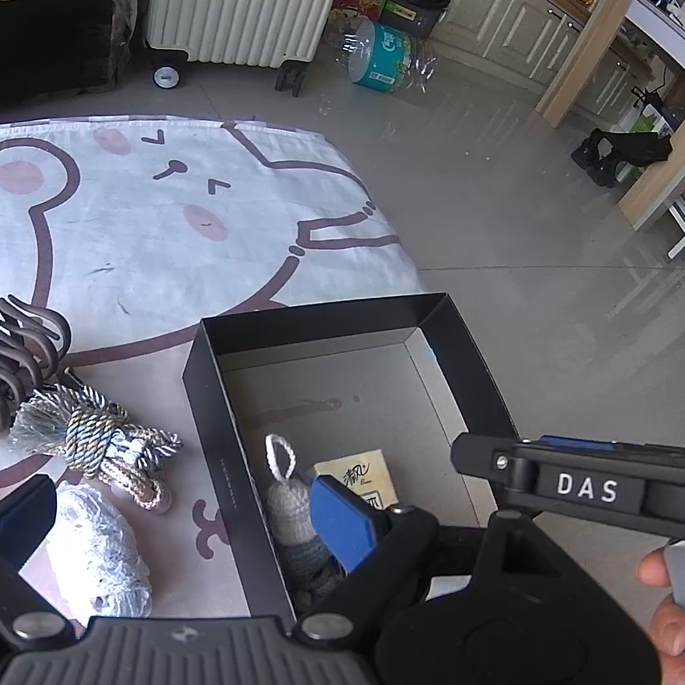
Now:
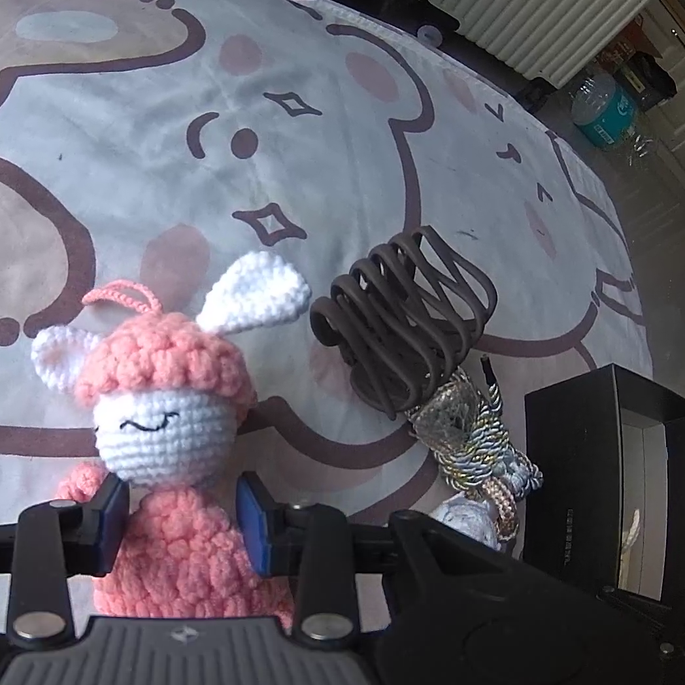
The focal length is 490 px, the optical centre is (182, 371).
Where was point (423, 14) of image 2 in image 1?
[152, 60]
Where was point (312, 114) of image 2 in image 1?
out of view
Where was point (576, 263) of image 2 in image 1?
[264, 228]
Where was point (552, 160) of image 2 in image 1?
[233, 147]
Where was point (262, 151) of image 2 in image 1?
out of view
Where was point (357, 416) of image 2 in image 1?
out of view
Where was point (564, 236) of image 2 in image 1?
[244, 213]
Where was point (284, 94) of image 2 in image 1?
out of view
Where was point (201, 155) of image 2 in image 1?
out of view
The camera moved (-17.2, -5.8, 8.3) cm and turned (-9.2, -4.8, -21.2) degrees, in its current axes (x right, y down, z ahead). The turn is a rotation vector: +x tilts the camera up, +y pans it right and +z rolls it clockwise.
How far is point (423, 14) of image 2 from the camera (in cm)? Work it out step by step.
Same point in image 1: (152, 60)
Lens distortion: too large to triangulate
Estimated depth ≈ 59.1 cm
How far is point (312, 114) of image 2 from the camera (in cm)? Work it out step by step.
Same point in image 1: out of view, so can't triangulate
Estimated depth ≈ 26.3 cm
